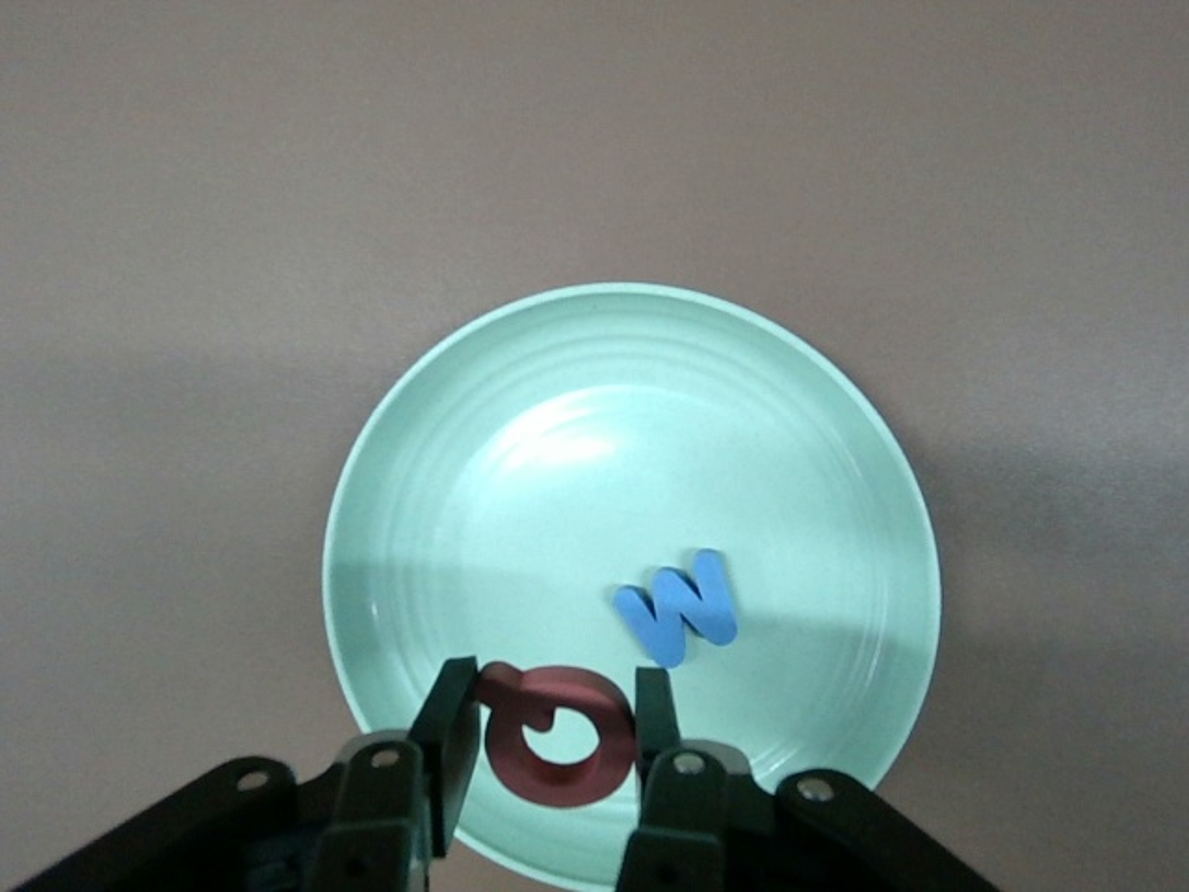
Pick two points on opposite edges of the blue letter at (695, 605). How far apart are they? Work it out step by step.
Physical size: about 3.6 cm
Edges: (634, 633), (729, 590)
Size in the image = sqrt((729 - 634)^2 + (633 - 590)^2) = 104 px
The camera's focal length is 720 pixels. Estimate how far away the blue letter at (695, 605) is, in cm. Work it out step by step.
Depth = focal length * physical size / size in the image = 720 * 3.6 / 104 = 24.9 cm
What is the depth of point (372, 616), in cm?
25.4
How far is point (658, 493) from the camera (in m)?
0.250
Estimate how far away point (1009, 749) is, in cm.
24.2
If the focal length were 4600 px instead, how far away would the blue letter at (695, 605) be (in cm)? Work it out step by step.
Depth = focal length * physical size / size in the image = 4600 * 3.6 / 104 = 159.2 cm
